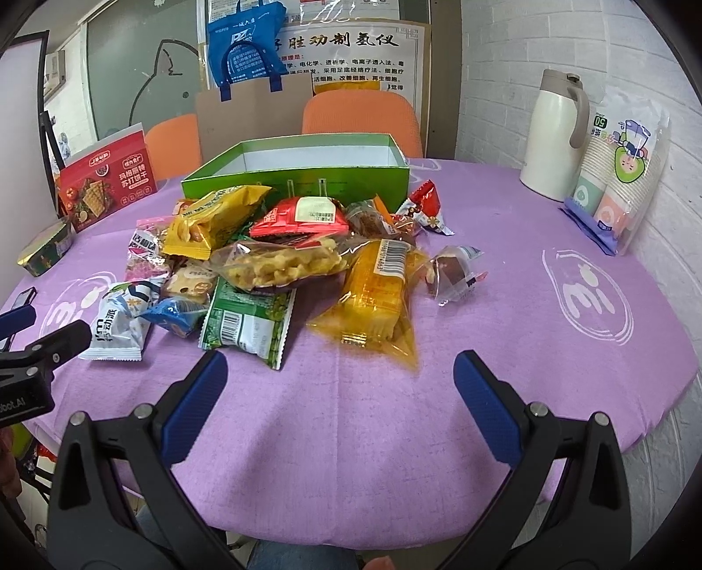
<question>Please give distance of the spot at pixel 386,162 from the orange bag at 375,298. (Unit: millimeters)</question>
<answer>~363 mm</answer>
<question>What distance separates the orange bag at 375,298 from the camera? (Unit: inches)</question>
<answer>The depth is 6.4 in.</answer>
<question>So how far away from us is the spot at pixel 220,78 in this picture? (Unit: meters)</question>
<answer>I'd say 0.700 m.</answer>
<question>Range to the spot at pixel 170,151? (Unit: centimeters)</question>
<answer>Roughly 82.8 cm from the viewpoint.</answer>
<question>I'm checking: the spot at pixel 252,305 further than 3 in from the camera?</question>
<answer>Yes.</answer>
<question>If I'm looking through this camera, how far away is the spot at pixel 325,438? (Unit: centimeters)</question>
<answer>Approximately 13.0 cm.</answer>
